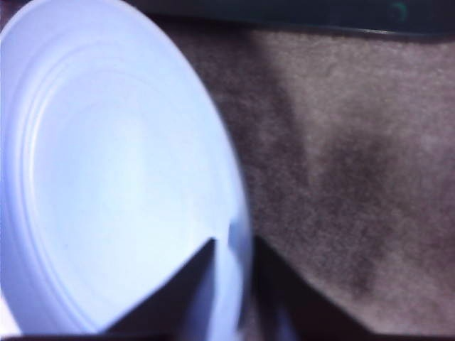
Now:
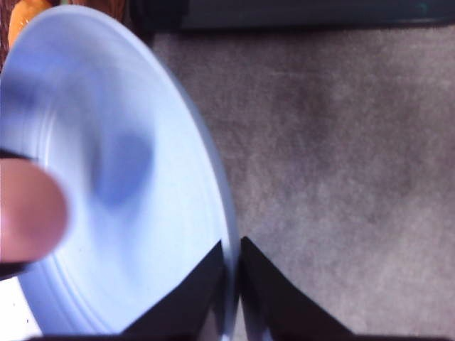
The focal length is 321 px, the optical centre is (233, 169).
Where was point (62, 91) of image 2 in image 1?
out of view
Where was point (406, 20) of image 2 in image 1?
[372, 32]
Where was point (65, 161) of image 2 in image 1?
out of view
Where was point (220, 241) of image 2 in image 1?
on the gripper
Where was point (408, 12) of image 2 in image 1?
[376, 17]
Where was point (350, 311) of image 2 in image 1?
out of view
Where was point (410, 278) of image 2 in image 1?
out of view
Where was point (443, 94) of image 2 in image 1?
[423, 159]
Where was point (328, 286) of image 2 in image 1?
out of view
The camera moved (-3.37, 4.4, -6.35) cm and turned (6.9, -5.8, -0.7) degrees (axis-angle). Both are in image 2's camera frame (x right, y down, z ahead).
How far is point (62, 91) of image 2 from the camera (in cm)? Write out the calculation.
In image 1: out of view, so can't triangulate
Depth by eye ≈ 17.9 cm
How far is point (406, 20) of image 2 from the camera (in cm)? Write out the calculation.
In image 1: (372, 32)
Lens distortion: small
With the camera's turn undone = (372, 32) rotated by (-6.9, 5.8, 0.7) degrees = (407, 72)
Parallax in y = 72 - 20 = 52 px
Pixels from centre = 72 - 169 = -97 px
Depth = (focal length × move down - pixels from centre × move ahead) / parallax = (321 × 4.4 - (-97) × (-6.35)) / 52 = (1412.4 - 615.95) / 52 = 796.45 / 52 = 15.3 cm
